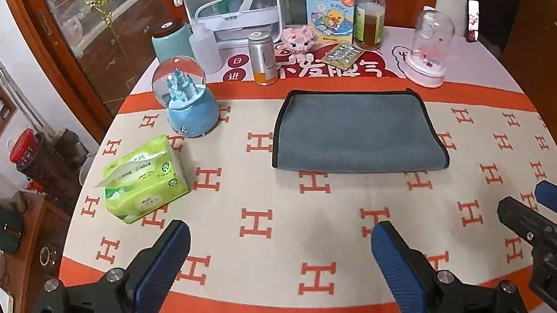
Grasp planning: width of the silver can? 5.0 centimeters
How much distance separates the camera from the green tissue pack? 34.6 centimeters
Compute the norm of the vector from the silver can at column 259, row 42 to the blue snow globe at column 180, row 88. 17.8 centimeters
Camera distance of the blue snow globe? 40.4 centimeters
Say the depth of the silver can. 45.7 centimeters
